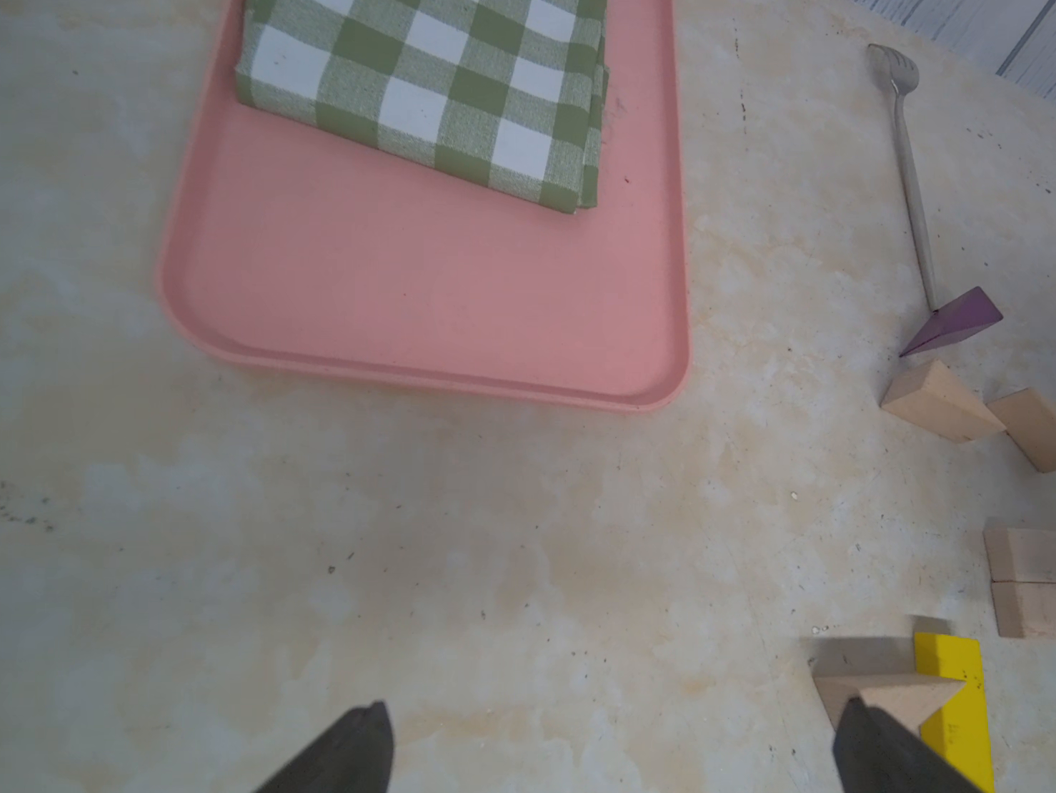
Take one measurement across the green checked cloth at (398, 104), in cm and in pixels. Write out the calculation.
Physical size ≈ 16.4 cm
Opposite edges: (247, 104), (603, 104)
Size in pixels = 603 - 247 = 356 px
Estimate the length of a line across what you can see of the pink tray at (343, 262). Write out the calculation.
Physical size ≈ 22.9 cm
Opposite edges: (173, 203), (682, 203)
Size in pixels = 682 - 173 = 509 px
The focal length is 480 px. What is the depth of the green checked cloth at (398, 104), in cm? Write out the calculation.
Depth = focal length · physical size / size in pixels = 480 · 16.4 / 356 = 22.1 cm
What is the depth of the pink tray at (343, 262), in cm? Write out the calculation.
Depth = focal length · physical size / size in pixels = 480 · 22.9 / 509 = 21.6 cm
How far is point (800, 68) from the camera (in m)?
0.345
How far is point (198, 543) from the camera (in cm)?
17.0
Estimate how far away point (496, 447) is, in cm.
21.1
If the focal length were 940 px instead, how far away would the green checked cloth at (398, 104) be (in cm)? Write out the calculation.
Depth = focal length · physical size / size in pixels = 940 · 16.4 / 356 = 43.3 cm
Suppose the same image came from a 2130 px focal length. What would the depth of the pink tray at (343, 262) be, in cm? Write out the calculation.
Depth = focal length · physical size / size in pixels = 2130 · 22.9 / 509 = 95.8 cm
